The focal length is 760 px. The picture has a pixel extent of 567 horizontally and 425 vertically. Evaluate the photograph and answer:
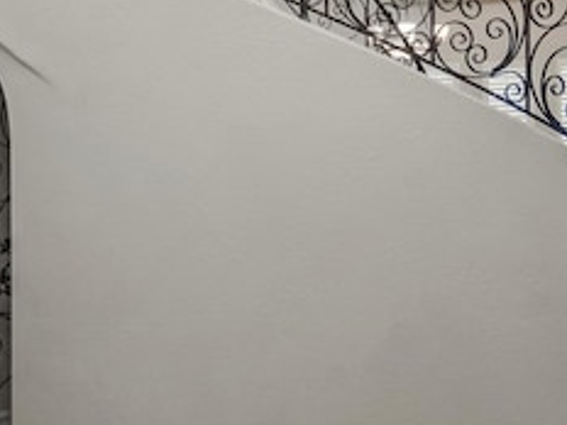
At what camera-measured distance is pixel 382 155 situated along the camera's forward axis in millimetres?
2582

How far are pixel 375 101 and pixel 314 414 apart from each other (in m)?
1.09

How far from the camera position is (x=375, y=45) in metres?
2.86

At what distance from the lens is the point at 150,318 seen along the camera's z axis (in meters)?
2.77

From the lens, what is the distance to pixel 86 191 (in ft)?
9.16

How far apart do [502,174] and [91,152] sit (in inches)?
57.5

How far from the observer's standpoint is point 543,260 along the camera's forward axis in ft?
8.96

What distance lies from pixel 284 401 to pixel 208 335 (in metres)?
0.34

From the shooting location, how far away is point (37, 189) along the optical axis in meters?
2.91

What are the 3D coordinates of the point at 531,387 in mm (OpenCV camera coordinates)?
(881, 603, 2791)

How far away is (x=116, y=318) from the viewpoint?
9.26 feet

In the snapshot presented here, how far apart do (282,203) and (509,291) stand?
2.81 feet

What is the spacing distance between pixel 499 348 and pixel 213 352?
100cm

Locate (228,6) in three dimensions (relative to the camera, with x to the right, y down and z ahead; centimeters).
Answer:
(-19, -72, 255)

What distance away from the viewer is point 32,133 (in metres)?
2.88

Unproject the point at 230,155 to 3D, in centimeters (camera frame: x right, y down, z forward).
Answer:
(-18, -21, 261)

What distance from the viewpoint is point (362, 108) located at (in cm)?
256

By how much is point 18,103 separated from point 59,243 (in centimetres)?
56
